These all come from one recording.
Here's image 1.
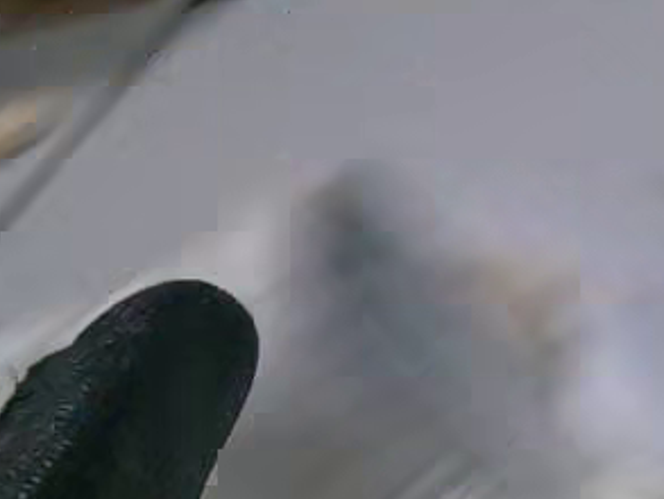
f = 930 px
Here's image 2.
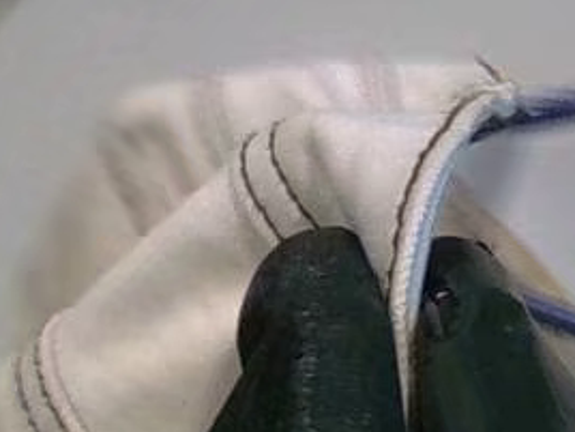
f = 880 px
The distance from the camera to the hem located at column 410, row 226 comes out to 8.3 cm.
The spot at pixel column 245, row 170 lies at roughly 11.1 cm from the camera.
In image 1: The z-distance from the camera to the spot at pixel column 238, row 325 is 10.1 cm.
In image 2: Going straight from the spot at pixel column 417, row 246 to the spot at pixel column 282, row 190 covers 2.8 cm.
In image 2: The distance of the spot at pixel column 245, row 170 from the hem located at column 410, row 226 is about 3.4 cm.
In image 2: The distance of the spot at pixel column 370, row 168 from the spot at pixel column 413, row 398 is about 2.9 cm.
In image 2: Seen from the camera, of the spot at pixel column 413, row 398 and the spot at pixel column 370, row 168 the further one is the spot at pixel column 370, row 168.
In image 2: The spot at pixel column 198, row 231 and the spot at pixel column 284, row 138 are 1.8 cm apart.
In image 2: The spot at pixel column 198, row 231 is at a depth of 11.5 cm.
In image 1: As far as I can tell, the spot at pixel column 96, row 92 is 73.9 cm from the camera.
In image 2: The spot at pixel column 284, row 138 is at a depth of 10.7 cm.
